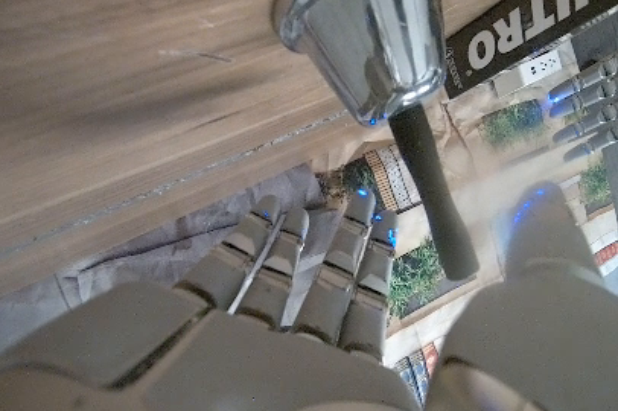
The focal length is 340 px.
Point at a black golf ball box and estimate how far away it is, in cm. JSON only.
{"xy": [542, 14], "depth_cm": 23.7}
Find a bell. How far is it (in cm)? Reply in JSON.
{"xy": [367, 35], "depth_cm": 11.7}
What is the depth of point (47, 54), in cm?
9.8
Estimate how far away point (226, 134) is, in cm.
24.7
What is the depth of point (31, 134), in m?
0.13
